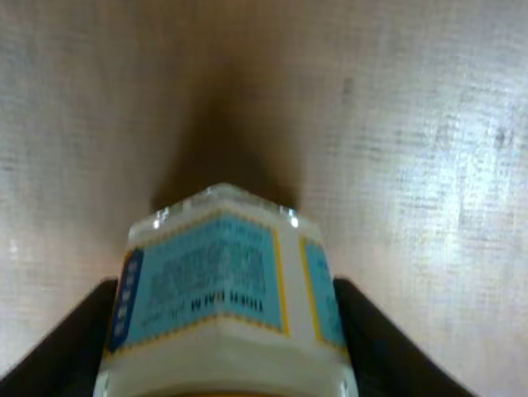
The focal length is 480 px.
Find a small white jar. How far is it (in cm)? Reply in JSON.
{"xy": [223, 303], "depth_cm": 6.8}
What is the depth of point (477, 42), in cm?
8.1
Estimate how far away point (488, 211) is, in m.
0.10
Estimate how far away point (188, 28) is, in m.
0.08
